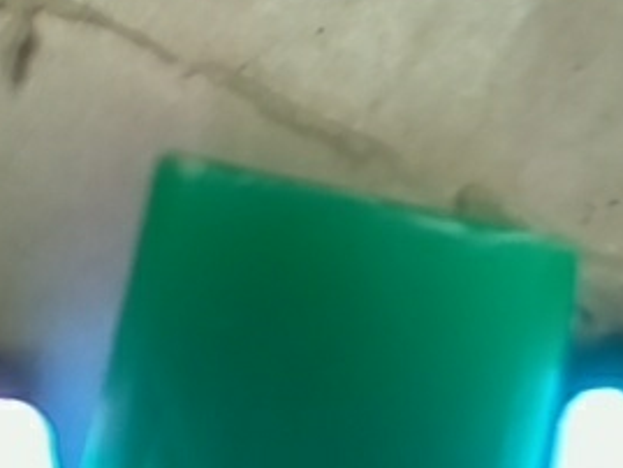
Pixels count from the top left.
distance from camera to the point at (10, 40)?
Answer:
About 5.9 cm
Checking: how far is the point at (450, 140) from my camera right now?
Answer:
About 6.2 cm
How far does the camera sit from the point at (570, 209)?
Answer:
About 6.3 cm
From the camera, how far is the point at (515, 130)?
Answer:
About 6.2 cm
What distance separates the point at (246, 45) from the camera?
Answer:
About 6.0 cm
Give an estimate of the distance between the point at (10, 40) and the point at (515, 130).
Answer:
About 4.2 cm
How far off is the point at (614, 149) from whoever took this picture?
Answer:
About 6.3 cm
